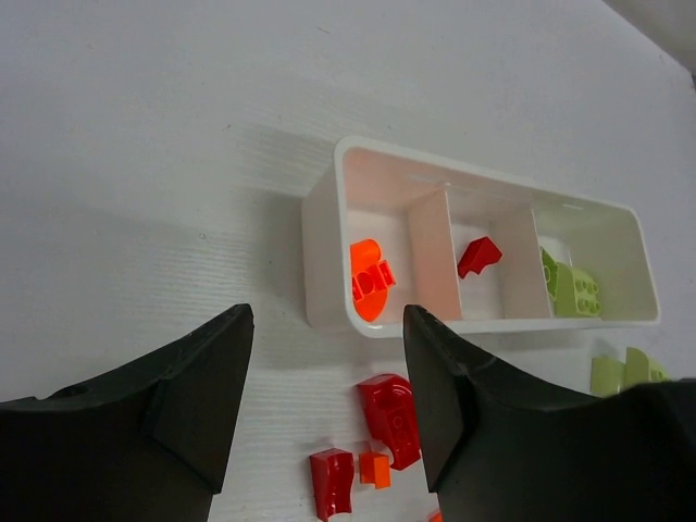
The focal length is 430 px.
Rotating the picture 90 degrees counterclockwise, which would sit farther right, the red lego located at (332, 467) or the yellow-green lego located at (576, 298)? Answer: the red lego
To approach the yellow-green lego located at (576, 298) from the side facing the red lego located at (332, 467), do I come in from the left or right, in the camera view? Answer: left
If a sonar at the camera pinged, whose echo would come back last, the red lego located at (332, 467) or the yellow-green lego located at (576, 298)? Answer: the yellow-green lego
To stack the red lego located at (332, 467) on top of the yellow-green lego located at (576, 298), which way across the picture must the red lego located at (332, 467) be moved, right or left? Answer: right
